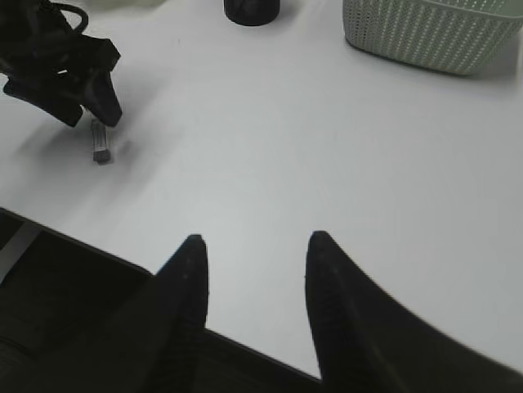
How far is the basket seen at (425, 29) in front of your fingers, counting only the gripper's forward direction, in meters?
~0.345m
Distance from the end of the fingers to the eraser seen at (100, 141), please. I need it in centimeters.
~31.8cm
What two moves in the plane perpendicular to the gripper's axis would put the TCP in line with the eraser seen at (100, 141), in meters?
0.148m left, 0.053m down
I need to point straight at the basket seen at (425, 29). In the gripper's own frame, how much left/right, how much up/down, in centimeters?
18.0cm right, 4.3cm up
